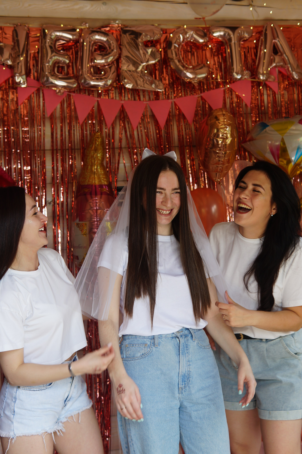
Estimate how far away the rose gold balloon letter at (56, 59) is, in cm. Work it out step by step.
Edge pixels: (60, 26), (57, 89)
Physical size ≈ 34.2 cm
Size in pixels = √((60 − 57)² + (89 − 26)²) = 63 px
Focal length ≈ 570 px
Distance from the camera = focal length × physical size / size in pixels = 570 × 34.2 / 63 = 309.4 cm
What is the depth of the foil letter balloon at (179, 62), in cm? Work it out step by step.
Edge pixels: (188, 26), (188, 81)
Physical size ≈ 30.7 cm
Size in pixels = 81 − 26 = 55 px
Distance from the camera = focal length × physical size / size in pixels = 570 × 30.7 / 55 = 318.2 cm
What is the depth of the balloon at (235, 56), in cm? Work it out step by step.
Edge pixels: (235, 27), (235, 79)
Physical size ≈ 30.0 cm
Size in pixels = 79 − 27 = 52 px
Distance from the camera = focal length × physical size / size in pixels = 570 × 30.0 / 52 = 328.8 cm
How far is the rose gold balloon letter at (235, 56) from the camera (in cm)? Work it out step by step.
Edge pixels: (234, 27), (235, 79)
Physical size ≈ 30.1 cm
Size in pixels = √((235 − 234)² + (79 − 27)²) = 52 px
Distance from the camera = focal length × physical size / size in pixels = 570 × 30.1 / 52 = 329.9 cm
